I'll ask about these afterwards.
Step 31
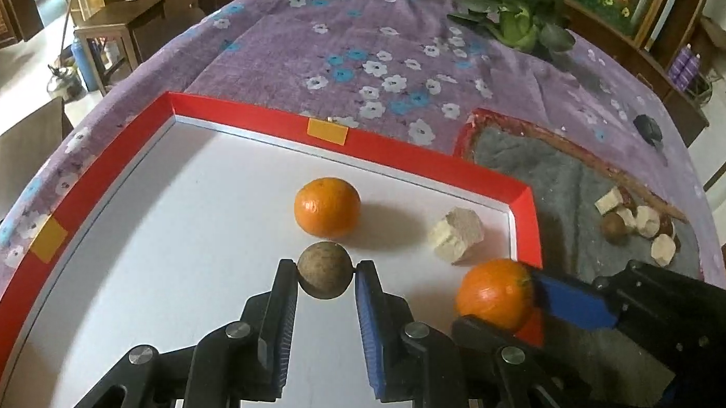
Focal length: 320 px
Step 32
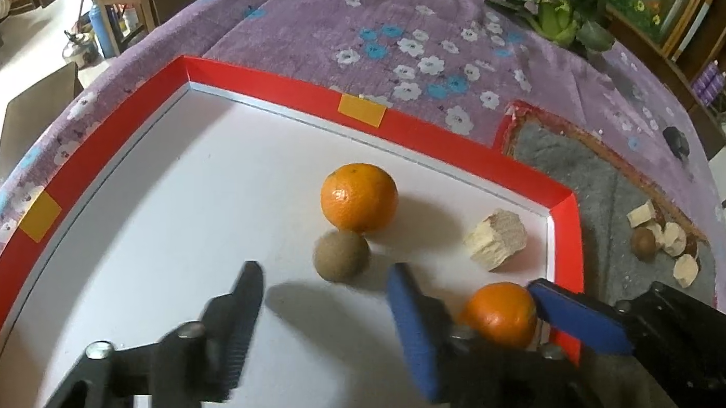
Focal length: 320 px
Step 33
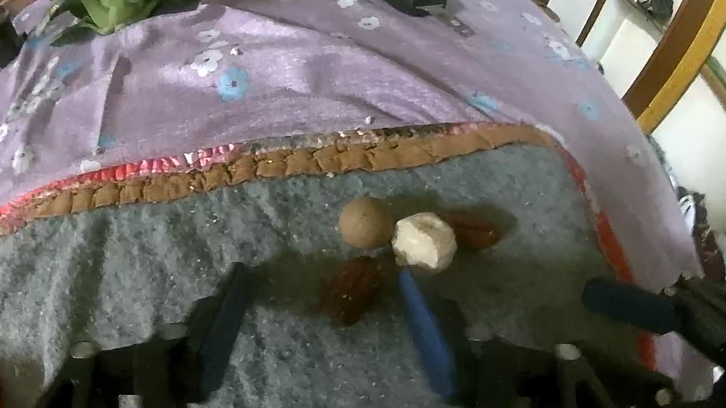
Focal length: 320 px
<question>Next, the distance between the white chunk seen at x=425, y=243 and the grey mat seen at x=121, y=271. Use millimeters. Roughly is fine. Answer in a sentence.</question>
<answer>Measured in 3D, the distance from the white chunk seen at x=425, y=243 to the grey mat seen at x=121, y=271 is 129mm.</answer>
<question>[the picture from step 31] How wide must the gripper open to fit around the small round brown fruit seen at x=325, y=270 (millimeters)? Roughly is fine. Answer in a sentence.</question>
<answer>A grasp on the small round brown fruit seen at x=325, y=270 requires a jaw opening of about 20mm.</answer>
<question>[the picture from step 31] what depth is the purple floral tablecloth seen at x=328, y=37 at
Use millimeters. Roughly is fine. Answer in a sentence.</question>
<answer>The distance from the camera to the purple floral tablecloth seen at x=328, y=37 is 310mm.</answer>
